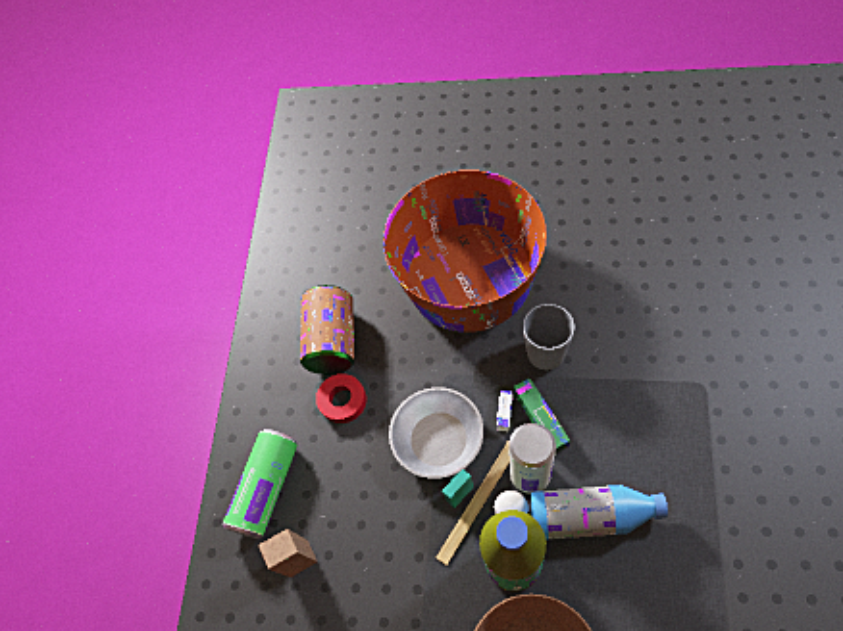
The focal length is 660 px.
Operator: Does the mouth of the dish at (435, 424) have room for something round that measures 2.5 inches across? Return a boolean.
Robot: true
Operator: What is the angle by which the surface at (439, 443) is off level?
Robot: 0 degrees
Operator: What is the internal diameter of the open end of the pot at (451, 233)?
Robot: 8.7 inches
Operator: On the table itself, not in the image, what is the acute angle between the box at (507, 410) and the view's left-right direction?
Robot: 81 degrees
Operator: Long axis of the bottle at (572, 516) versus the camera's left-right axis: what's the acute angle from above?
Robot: 2 degrees
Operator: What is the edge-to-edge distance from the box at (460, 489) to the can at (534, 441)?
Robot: 2.0 inches
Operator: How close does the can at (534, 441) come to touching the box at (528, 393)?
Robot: 0.5 inches
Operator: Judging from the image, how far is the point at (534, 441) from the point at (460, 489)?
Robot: 5.1 inches
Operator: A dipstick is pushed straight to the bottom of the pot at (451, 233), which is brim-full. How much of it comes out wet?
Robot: 4.1 inches
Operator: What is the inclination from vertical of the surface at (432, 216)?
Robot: 9 degrees
